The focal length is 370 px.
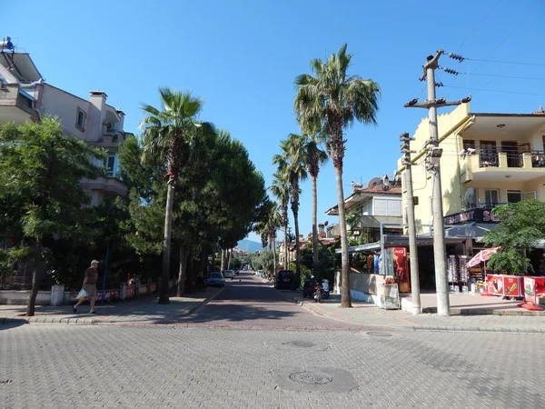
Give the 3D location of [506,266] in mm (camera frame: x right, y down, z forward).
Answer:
(10039, 2671, 15852)

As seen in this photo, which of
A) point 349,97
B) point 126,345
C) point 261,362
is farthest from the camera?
point 349,97

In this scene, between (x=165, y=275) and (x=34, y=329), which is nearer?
(x=34, y=329)

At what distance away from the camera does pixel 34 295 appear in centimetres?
1268

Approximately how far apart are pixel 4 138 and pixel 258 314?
11.0 metres

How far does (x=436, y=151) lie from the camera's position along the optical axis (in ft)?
48.2

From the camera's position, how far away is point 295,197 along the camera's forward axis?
111 feet

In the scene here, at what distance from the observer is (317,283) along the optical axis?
22.1 metres

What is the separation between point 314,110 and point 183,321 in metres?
10.8

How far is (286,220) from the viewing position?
40719 mm

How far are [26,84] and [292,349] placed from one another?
25.4m

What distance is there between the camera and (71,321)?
11984 millimetres

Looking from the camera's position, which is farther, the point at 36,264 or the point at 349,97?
the point at 349,97

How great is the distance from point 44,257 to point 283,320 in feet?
35.3

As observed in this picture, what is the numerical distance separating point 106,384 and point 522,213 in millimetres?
17244

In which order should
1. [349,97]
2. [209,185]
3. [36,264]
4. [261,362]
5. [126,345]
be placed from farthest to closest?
[209,185], [349,97], [36,264], [126,345], [261,362]

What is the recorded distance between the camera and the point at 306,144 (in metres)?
27.0

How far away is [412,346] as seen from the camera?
29.9ft

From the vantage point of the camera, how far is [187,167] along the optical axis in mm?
20328

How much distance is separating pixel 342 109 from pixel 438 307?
9.46 meters

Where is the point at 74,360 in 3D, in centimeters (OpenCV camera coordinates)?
(-381, 299, 709)

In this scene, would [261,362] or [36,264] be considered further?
[36,264]

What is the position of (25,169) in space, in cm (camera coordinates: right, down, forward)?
(-793, -113, 1188)
